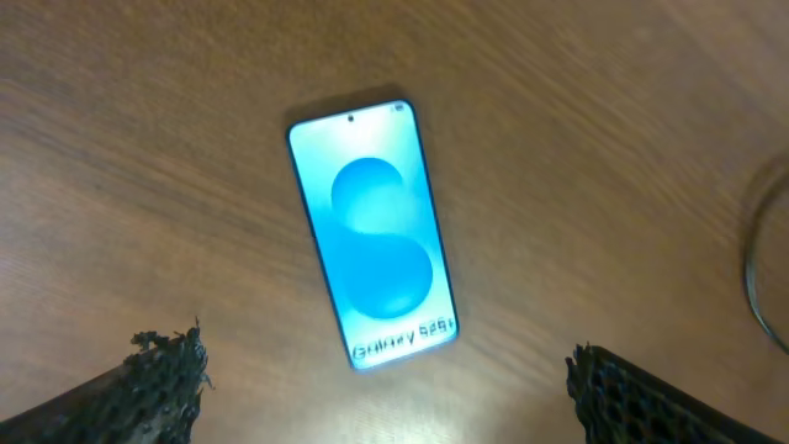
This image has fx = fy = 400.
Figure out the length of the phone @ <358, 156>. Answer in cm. I'd guess 15.8 centimeters.
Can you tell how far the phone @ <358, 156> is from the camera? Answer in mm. Its depth is about 234 millimeters.
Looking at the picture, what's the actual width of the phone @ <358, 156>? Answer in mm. Close to 74 millimeters.
